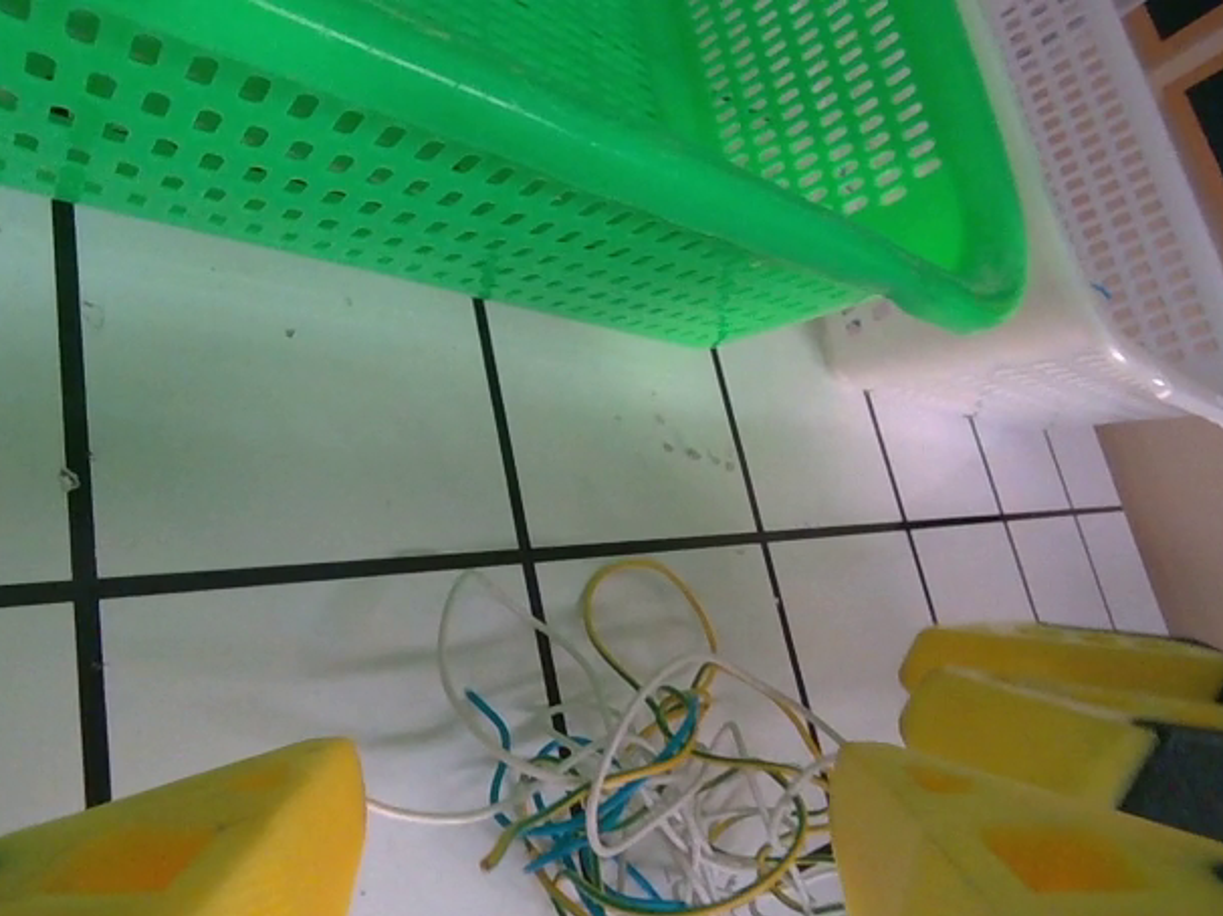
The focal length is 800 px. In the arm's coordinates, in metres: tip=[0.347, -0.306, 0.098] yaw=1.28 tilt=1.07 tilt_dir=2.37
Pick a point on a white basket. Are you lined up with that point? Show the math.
White basket: pixel (1119, 333)
Where the gripper would land if it went straight down: (304, 808)
Error right in the image ≈ 0.187 m
Error up in the image ≈ 0.134 m
Image right, in the arm's axes = (cos(yaw), sin(yaw)) = (cos(1.28), sin(1.28)) = (0.287, 0.958)
Image up, in the arm's axes = (-sin(yaw), cos(yaw)) = (-0.958, 0.287)
Move = error right * image right + error up * image up = 0.187 * (0.287, 0.958) + 0.134 * (-0.958, 0.287) = (-0.075, 0.218) m
Target = tip + move = (0.347, -0.306) + (-0.075, 0.218) = (0.272, -0.088) m
Distance to move = sqrt((-0.075)^2 + 0.218^2) = 0.231 m
Lined up (within 0.02 m)? 0.231 >= 0.02, so no
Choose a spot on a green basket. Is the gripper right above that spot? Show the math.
Green basket: pixel (701, 172)
Where the gripper would land if it went straight down: (304, 808)
Error right in the image ≈ 0.014 m
Error up in the image ≈ 0.096 m
Image right, in the arm's axes = (cos(yaw), sin(yaw)) = (cos(1.28), sin(1.28)) = (0.287, 0.958)
Image up, in the arm's axes = (-sin(yaw), cos(yaw)) = (-0.958, 0.287)
Move = error right * image right + error up * image up = 0.014 * (0.287, 0.958) + 0.096 * (-0.958, 0.287) = (-0.088, 0.041) m
Target = tip + move = (0.347, -0.306) + (-0.088, 0.041) = (0.259, -0.265) m
Distance to move = sqrt((-0.088)^2 + 0.041^2) = 0.097 m
Lined up (within 0.02 m)? 0.097 >= 0.02, so no
